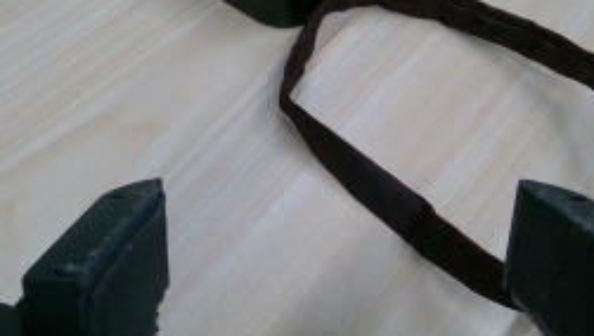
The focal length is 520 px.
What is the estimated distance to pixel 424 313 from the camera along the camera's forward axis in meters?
0.155

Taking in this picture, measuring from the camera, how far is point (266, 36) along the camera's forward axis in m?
0.209

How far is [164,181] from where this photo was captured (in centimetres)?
17.2

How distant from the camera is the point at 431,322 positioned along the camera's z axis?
0.154 meters

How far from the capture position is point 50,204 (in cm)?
16.4

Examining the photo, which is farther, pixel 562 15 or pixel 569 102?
pixel 562 15

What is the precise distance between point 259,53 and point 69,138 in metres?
0.077

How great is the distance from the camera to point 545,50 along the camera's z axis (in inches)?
7.92

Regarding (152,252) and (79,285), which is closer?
(79,285)

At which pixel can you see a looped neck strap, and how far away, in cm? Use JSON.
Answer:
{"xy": [455, 8], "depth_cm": 21.4}

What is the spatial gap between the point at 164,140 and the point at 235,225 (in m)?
0.041

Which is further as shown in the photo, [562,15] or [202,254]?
[562,15]

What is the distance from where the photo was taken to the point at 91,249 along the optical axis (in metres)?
0.071

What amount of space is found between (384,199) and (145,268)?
4.00 inches

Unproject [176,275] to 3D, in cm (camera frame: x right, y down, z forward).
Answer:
(-3.7, 3.3, 15.5)

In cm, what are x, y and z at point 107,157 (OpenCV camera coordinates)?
(-6.4, -0.4, 17.4)

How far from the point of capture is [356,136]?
0.614ft

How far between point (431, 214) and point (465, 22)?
0.318 ft
